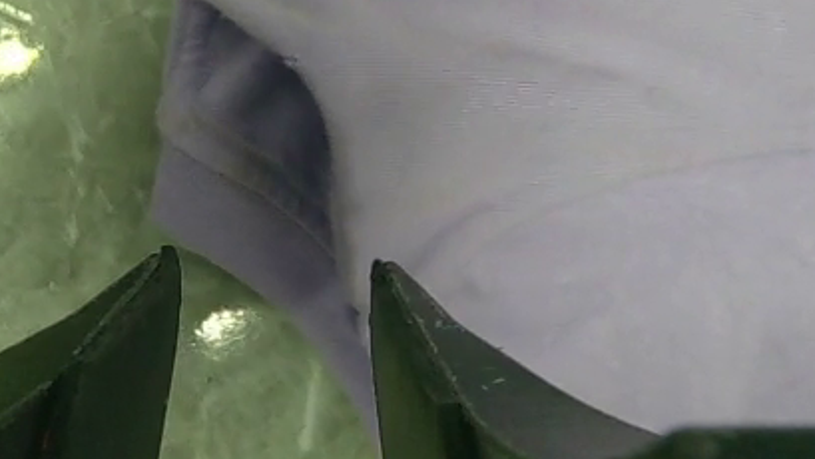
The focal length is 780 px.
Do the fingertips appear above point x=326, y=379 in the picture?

yes

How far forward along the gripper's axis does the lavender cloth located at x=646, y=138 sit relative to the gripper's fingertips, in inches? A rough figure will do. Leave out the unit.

2

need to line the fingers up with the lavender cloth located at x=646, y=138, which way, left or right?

right

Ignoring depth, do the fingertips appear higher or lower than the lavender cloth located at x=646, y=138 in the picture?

lower

